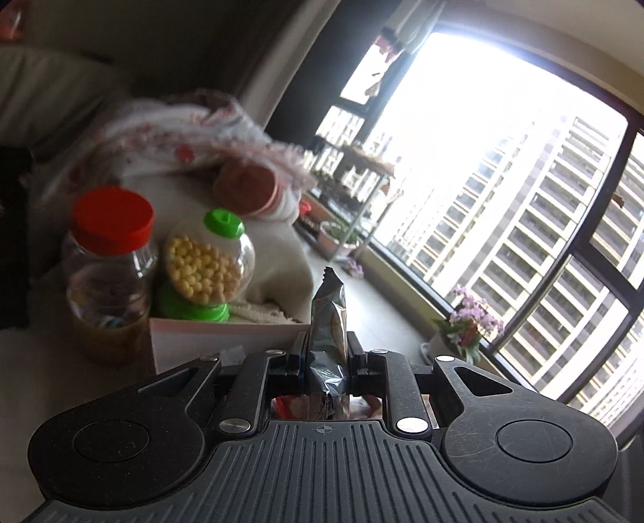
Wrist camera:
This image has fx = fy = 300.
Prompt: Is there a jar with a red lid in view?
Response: Yes, on the left

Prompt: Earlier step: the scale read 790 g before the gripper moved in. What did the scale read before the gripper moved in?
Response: 790 g

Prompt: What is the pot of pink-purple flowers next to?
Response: The window

Prompt: Work out how far the point at (279, 46) is from the camera's viewpoint.
Response: Maybe 53.4 centimetres.

Prompt: How far off is the point at (521, 268) from whoever took this picture?
Response: 192.5 centimetres.

Prompt: Give me the depth of the point at (226, 342).
Response: 26.0 centimetres.

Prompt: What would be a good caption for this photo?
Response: A black gripper holds a shiny silver packet in a room with jars and a large bright window.

